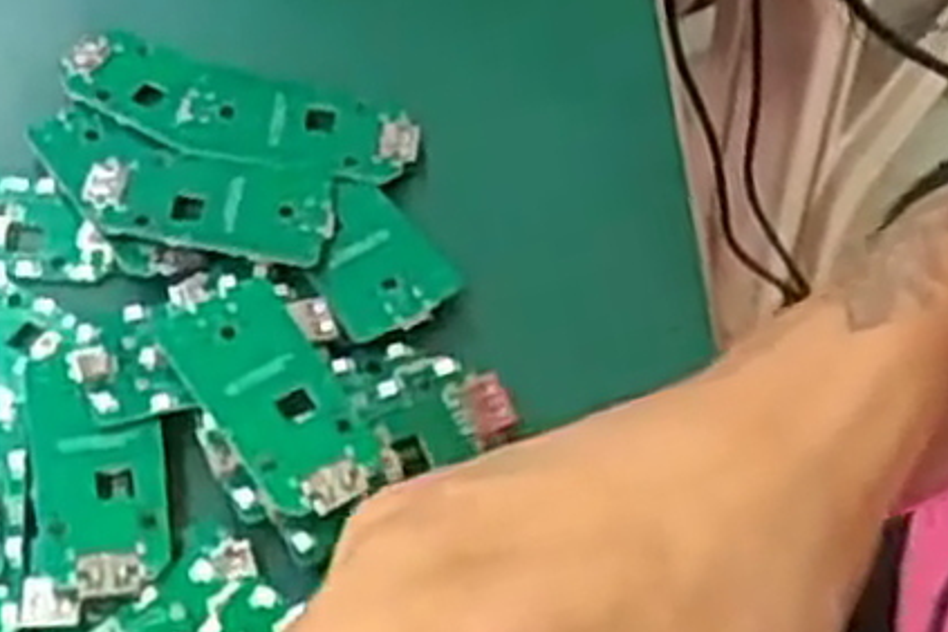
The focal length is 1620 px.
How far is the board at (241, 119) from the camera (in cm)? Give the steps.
Opposite edges: (62, 60), (417, 162)
Physical size ~ 10.1 cm
Apparent size = sqrt((417 - 62)**2 + (162 - 60)**2) = 369 px
Depth = focal length * physical size / apparent size = 1620 * 10.1 / 369 = 44.3 cm
